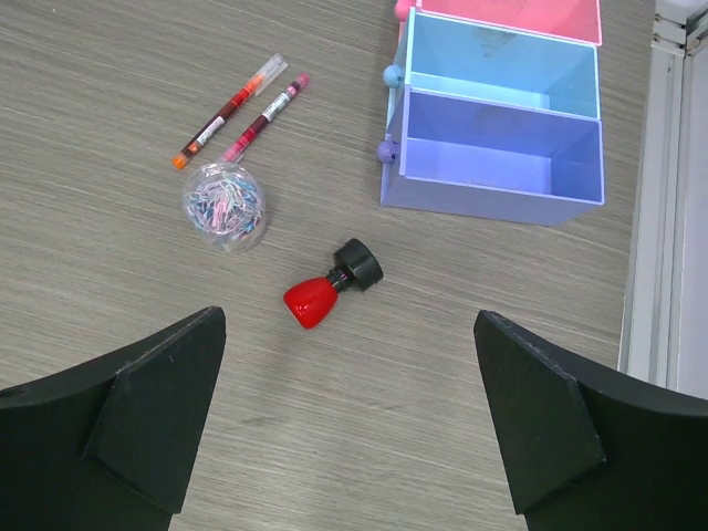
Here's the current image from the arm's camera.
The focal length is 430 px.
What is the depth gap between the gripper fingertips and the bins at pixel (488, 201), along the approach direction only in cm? 18.4
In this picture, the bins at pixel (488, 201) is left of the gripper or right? right
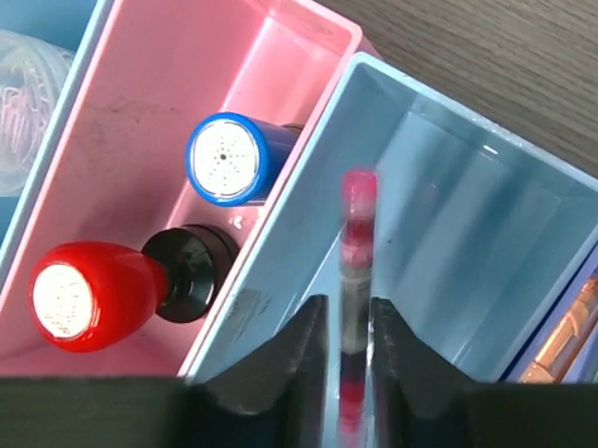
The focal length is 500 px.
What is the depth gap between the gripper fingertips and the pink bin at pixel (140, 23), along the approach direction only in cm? 6.9
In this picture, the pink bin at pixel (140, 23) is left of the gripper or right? left
